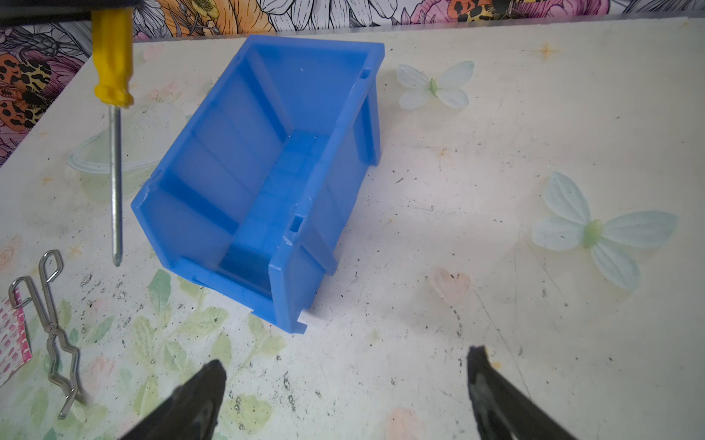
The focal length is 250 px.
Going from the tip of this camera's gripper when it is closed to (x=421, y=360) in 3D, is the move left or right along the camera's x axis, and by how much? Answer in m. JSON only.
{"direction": "right", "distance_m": 0.069}

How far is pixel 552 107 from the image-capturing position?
0.955 feet

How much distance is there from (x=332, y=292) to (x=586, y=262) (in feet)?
0.790

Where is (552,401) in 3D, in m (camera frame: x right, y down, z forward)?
(0.164, 0.127, 0.196)

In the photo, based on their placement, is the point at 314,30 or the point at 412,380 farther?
the point at 314,30

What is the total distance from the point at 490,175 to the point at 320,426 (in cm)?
29.3

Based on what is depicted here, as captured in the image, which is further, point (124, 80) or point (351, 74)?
point (351, 74)

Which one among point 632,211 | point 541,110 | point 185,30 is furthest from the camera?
point 185,30

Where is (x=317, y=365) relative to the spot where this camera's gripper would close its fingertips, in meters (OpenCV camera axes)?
(-0.026, 0.071, 0.143)

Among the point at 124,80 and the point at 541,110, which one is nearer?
the point at 124,80

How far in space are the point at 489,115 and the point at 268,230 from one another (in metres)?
0.302

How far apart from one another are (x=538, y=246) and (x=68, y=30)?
1009 mm

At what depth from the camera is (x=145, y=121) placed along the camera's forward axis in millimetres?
437

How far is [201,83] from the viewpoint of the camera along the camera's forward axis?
0.447m

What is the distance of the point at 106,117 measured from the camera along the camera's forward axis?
466mm

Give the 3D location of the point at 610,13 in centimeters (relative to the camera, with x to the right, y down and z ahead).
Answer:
(37.2, -28.8, 34.9)

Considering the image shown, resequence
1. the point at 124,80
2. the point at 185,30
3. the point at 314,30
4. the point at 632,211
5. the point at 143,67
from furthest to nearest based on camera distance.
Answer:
the point at 185,30 > the point at 143,67 > the point at 314,30 > the point at 632,211 > the point at 124,80

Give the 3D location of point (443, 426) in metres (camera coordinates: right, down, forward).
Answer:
(0.080, 0.151, 0.203)

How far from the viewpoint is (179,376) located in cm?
26.0

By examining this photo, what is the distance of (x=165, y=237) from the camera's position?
22.8 cm

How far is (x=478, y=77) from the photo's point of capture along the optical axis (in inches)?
12.98

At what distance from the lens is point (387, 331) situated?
0.778ft

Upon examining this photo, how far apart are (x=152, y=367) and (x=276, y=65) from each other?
337mm

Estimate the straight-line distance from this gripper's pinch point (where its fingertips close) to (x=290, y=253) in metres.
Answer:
0.085

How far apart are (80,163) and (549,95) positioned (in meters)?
0.720

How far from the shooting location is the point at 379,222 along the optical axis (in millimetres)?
280

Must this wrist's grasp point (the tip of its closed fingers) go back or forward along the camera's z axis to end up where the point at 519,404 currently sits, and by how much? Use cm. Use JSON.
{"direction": "back", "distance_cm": 2.8}
